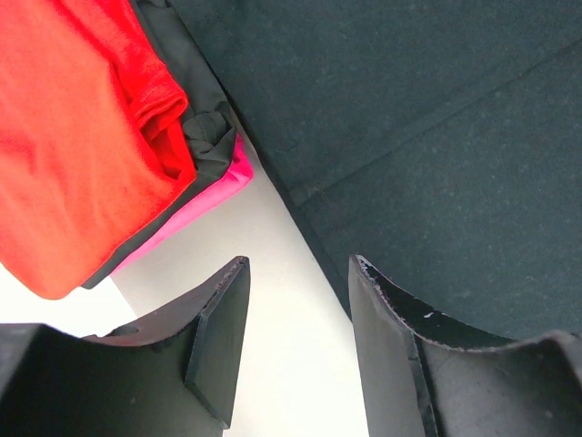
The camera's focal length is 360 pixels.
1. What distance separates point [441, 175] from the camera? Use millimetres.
225
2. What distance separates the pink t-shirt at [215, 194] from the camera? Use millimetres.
253
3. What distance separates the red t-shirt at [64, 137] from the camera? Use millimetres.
226
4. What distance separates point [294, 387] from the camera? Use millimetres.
320
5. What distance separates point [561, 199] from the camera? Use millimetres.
208
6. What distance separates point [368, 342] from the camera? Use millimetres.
105
